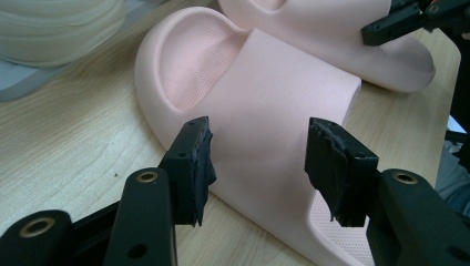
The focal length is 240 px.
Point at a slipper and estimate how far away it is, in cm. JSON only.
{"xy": [249, 100], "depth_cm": 13.3}
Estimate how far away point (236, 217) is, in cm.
16.7
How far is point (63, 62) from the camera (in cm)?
14.1
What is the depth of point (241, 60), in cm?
14.3
